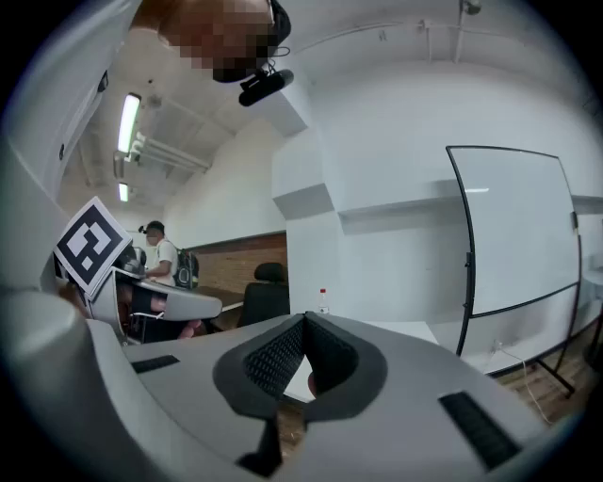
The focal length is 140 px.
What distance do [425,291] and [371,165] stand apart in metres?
0.879

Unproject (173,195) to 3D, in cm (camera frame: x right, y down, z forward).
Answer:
(-353.5, -126.8, 299.6)

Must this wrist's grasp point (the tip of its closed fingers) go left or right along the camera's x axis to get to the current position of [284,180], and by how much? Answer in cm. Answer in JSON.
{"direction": "left", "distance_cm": 11.7}

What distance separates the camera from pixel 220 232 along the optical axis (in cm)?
157.1

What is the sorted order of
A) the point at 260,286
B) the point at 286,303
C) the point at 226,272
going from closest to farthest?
the point at 286,303
the point at 260,286
the point at 226,272

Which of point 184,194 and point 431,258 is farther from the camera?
point 184,194

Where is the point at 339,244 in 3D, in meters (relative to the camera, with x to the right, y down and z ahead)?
(0.230, 0.018, 0.867)

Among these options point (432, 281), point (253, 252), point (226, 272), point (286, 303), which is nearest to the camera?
point (432, 281)

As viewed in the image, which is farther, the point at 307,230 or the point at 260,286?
the point at 260,286

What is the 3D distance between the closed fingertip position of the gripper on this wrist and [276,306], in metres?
1.066

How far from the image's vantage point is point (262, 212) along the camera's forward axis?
1248 mm

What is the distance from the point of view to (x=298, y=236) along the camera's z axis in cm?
98.5

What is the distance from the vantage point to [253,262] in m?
1.419

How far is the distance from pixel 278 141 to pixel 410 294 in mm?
1433

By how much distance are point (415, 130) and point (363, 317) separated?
53.10 inches

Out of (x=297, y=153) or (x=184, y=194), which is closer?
(x=297, y=153)

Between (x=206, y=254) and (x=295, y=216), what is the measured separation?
5.645 feet

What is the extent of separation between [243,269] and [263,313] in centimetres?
61.8

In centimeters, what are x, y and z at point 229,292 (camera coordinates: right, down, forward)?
(-91.3, 63.5, 159.7)

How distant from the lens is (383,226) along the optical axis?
0.873 metres

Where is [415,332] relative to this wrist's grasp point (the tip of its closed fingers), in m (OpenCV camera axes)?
(0.538, 0.380, 0.391)

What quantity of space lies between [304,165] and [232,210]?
104.8 cm

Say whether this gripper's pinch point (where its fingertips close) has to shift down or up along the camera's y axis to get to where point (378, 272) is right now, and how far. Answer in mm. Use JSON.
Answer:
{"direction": "down", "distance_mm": 155}

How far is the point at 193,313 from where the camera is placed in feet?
0.421

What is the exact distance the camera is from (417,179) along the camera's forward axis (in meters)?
0.654

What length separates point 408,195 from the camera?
68.0 cm

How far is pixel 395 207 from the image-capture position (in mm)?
807
